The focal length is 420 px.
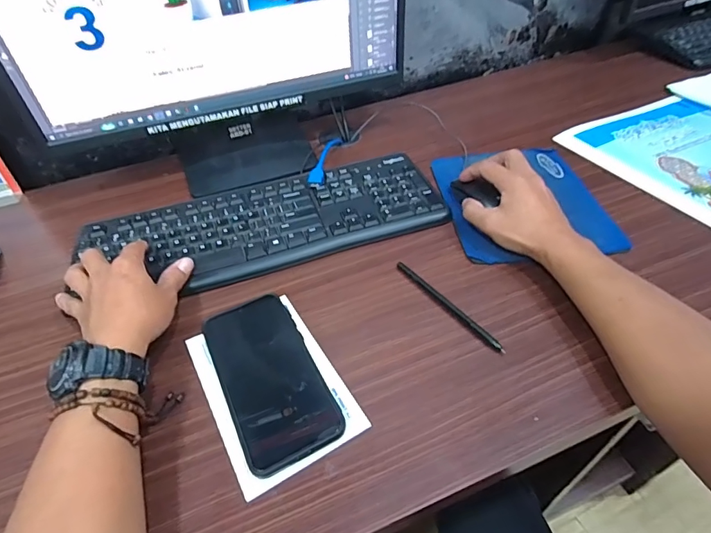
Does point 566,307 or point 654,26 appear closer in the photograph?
point 566,307

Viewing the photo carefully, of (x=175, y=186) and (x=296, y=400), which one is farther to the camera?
(x=175, y=186)

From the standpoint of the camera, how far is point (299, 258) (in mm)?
469

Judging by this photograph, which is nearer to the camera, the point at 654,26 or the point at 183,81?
the point at 183,81

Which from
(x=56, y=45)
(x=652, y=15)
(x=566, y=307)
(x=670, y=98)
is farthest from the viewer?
(x=652, y=15)

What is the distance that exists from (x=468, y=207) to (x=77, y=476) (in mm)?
421

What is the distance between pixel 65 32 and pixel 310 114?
0.380m

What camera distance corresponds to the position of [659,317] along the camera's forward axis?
33.3cm

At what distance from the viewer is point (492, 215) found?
44.5 centimetres

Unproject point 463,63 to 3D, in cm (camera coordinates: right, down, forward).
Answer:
(20.6, -39.3, 81.3)

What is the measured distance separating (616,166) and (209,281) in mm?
541

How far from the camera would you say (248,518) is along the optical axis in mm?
292

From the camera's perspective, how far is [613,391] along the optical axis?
35.2 centimetres

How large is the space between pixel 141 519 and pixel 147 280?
193 millimetres

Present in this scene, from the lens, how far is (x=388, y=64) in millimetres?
605

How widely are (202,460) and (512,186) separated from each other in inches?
15.24

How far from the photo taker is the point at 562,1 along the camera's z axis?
813mm

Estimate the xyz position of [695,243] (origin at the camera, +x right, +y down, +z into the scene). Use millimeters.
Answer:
(370, -25, 475)

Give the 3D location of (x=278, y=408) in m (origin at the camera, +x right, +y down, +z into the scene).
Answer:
(-0.063, 0.114, 0.335)

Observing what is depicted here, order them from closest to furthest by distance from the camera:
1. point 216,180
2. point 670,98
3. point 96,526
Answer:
point 96,526
point 216,180
point 670,98

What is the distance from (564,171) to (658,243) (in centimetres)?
14.5

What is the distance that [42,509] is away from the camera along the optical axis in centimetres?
23.3

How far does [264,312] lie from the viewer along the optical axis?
401 millimetres
